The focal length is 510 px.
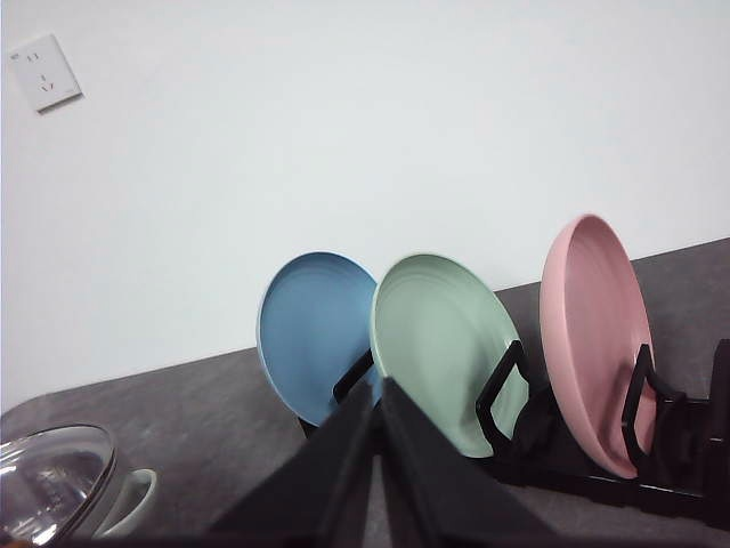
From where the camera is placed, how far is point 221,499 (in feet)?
1.814

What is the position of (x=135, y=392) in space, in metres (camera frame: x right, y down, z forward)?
(-0.409, 0.204, 0.885)

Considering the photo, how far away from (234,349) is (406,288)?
20.26 inches

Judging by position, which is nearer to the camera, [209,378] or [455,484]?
[455,484]

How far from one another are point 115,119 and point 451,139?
0.508m

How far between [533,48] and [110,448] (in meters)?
0.661

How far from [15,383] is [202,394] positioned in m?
0.487

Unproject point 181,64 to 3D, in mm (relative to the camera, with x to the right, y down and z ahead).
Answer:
(-278, -300, 748)

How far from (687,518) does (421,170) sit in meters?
0.527

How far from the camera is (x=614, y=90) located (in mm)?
678

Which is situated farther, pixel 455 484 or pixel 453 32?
pixel 453 32

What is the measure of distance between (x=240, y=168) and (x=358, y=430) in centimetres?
75.0

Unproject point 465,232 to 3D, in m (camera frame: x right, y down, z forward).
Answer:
(0.137, -0.061, 0.777)

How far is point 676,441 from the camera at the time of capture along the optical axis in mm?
412

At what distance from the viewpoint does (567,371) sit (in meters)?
0.334

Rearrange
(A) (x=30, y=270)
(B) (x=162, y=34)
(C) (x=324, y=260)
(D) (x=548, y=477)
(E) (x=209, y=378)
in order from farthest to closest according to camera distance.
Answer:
(A) (x=30, y=270) > (E) (x=209, y=378) > (B) (x=162, y=34) > (C) (x=324, y=260) > (D) (x=548, y=477)

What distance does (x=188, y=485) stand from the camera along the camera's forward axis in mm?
593

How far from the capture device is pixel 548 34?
0.667 m

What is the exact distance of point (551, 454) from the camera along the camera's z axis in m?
0.458

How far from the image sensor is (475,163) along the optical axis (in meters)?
0.738

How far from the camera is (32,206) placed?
2.834 ft

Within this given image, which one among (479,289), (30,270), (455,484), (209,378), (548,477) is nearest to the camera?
(455,484)
